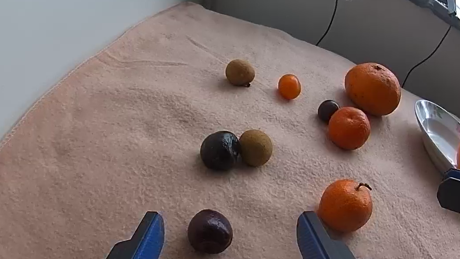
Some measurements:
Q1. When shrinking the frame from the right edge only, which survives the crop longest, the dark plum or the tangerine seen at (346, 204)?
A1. The dark plum

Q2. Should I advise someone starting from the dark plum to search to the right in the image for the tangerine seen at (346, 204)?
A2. Yes

